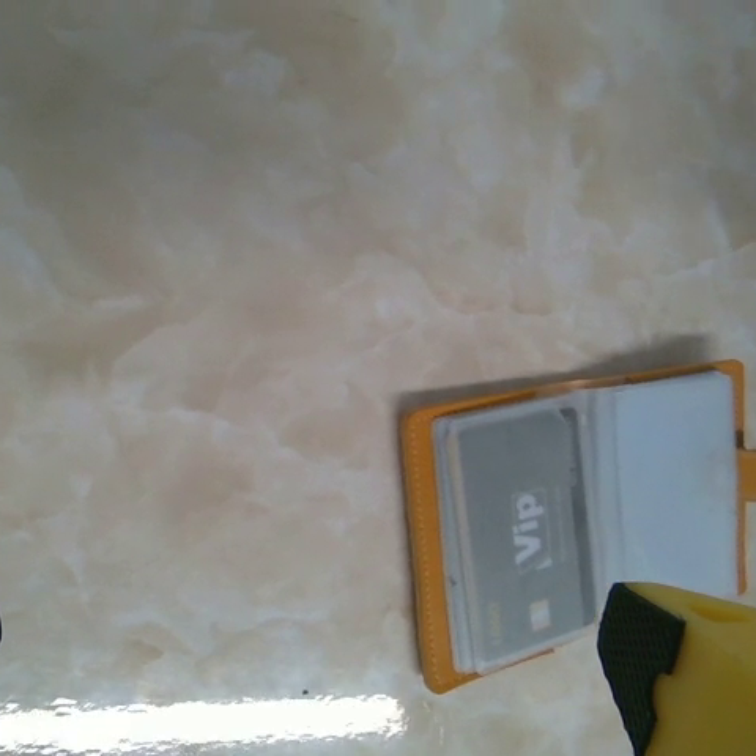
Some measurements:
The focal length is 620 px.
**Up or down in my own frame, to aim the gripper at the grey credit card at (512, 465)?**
It's down.

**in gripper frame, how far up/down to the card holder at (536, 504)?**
Move 7 centimeters down.

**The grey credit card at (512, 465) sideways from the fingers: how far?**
8 centimeters right, more or less.

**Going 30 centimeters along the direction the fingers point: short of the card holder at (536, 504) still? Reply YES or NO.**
NO

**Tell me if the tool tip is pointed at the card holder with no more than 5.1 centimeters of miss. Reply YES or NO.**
NO

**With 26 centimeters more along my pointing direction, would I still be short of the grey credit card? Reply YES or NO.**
NO

